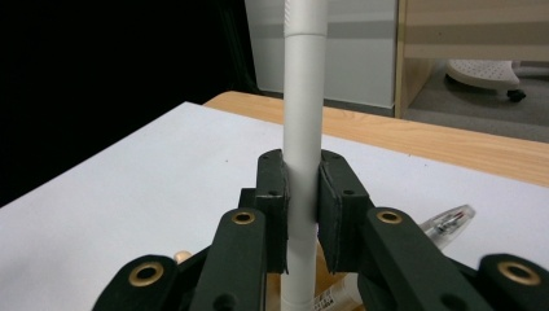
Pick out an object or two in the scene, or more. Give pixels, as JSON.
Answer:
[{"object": "white pen", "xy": [302, 117]}, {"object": "clear-capped pen", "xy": [447, 224]}]

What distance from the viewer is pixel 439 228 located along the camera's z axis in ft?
0.282

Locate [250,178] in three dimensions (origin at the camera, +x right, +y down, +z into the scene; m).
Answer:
(-0.026, 0.026, 0.313)

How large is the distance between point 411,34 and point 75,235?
4.329 feet

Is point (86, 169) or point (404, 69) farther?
point (404, 69)

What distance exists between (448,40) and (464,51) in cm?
7.2

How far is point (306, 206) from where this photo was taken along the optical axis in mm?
93

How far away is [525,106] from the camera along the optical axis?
128.7 cm

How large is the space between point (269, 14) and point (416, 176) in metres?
1.426

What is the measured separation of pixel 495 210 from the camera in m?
0.219

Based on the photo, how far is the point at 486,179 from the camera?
245 millimetres

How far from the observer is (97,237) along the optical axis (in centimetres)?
28.6

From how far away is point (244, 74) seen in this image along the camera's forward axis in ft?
4.357

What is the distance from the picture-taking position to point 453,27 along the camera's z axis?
1.081 meters

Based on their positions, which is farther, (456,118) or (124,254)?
(456,118)

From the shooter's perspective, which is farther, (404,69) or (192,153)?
(404,69)

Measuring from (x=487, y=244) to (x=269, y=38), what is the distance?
1528 mm

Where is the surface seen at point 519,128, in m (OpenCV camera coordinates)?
(1.038, -0.111, 1.179)
